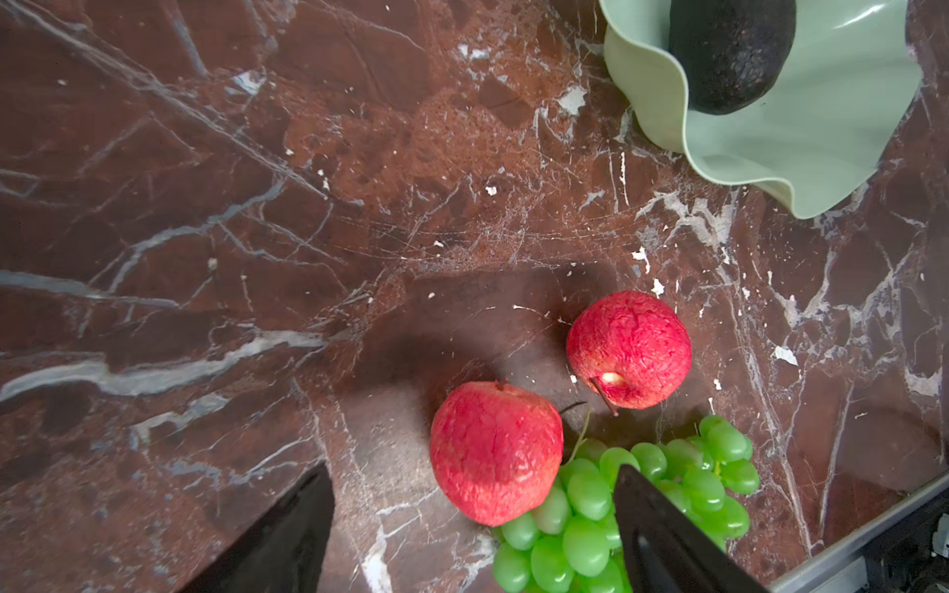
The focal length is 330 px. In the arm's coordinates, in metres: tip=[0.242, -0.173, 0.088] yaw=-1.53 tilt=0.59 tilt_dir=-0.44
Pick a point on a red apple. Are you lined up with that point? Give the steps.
Red apple: at (496, 427)
Spot straight below the gripper: (435, 432)
Gap right in the image ≈ 0.020 m
Gap up in the image ≈ 0.004 m
Image right, in the arm's axes = (cos(yaw), sin(yaw)) = (cos(-1.53), sin(-1.53)) = (0.041, -0.999)
Image up, in the arm's axes = (-sin(yaw), cos(yaw)) = (0.999, 0.041)
Move = gap right × image right + gap up × image up = 0.020 × (0.041, -0.999) + 0.004 × (0.999, 0.041) = (0.005, -0.020) m
Target = tip + move = (0.242, -0.173) + (0.005, -0.020) = (0.247, -0.193) m
Length of the move = √(0.005² + (-0.020)²) = 0.021 m
Lined up (within 0.02 m)? 0.021 ≥ 0.02, so no
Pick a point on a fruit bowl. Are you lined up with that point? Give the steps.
Fruit bowl: at (802, 145)
Spot straight below the gripper: (435, 432)
Gap right in the image ≈ 0.239 m
Gap up in the image ≈ 0.147 m
Image right, in the arm's axes = (cos(yaw), sin(yaw)) = (cos(-1.53), sin(-1.53)) = (0.041, -0.999)
Image up, in the arm's axes = (-sin(yaw), cos(yaw)) = (0.999, 0.041)
Move = gap right × image right + gap up × image up = 0.239 × (0.041, -0.999) + 0.147 × (0.999, 0.041) = (0.157, -0.233) m
Target = tip + move = (0.242, -0.173) + (0.157, -0.233) = (0.399, -0.406) m
Length of the move = √(0.157² + (-0.233)²) = 0.281 m
Lined up (within 0.02 m)? 0.281 ≥ 0.02, so no
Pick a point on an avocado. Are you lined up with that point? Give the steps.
Avocado: at (729, 38)
Spot straight below the gripper: (435, 432)
Gap right in the image ≈ 0.158 m
Gap up in the image ≈ 0.185 m
Image right, in the arm's axes = (cos(yaw), sin(yaw)) = (cos(-1.53), sin(-1.53)) = (0.041, -0.999)
Image up, in the arm's axes = (-sin(yaw), cos(yaw)) = (0.999, 0.041)
Move = gap right × image right + gap up × image up = 0.158 × (0.041, -0.999) + 0.185 × (0.999, 0.041) = (0.191, -0.150) m
Target = tip + move = (0.242, -0.173) + (0.191, -0.150) = (0.433, -0.323) m
Length of the move = √(0.191² + (-0.150)²) = 0.243 m
Lined up (within 0.02 m)? 0.243 ≥ 0.02, so no
